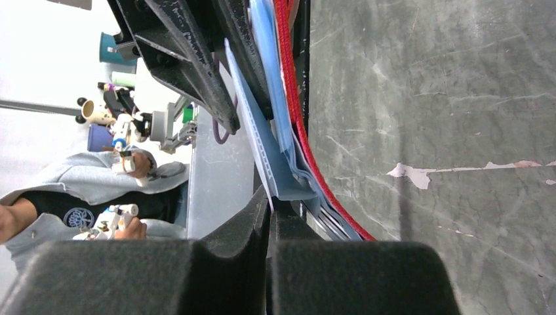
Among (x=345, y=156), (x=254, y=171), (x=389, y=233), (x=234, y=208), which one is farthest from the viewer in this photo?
(x=234, y=208)

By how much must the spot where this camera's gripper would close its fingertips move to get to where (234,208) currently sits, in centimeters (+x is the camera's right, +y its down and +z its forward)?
(-7.3, 6.6, 31.3)

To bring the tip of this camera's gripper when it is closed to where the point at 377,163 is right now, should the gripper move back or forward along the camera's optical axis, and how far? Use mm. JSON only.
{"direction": "forward", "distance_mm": 68}

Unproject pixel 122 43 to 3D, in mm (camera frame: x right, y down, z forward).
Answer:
(-93, -65, 163)

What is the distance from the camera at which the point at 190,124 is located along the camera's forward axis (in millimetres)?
753

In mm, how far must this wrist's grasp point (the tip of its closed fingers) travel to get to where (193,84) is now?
71

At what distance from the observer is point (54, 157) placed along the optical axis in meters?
2.217

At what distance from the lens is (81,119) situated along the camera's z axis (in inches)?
89.59

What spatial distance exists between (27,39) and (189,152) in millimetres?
2158

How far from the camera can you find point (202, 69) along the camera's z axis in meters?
0.121

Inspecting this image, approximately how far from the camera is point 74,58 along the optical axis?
7.515 ft

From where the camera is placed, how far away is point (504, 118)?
14.6 centimetres

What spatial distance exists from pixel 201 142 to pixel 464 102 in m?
0.612

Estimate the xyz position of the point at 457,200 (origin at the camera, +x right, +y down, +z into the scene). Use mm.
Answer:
(100, 26, 163)

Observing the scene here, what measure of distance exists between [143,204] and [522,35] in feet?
3.865

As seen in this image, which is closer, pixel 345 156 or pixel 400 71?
pixel 400 71

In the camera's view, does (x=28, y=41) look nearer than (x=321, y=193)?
No

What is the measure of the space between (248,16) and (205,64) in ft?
0.100

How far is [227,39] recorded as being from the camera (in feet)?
0.436

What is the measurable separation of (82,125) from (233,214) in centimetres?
244.1

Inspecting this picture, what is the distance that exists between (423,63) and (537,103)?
7.2 centimetres

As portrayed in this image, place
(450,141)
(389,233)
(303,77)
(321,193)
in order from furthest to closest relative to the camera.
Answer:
(303,77)
(389,233)
(450,141)
(321,193)

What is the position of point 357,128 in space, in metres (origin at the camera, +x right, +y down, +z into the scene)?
(0.062, -0.023, 0.239)

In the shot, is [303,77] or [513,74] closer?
[513,74]

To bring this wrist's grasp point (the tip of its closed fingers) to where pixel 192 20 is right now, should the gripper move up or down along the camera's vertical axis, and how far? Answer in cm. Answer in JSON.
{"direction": "up", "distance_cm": 7.6}

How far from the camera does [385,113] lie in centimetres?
21.4

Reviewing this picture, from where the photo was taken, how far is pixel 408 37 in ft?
0.660
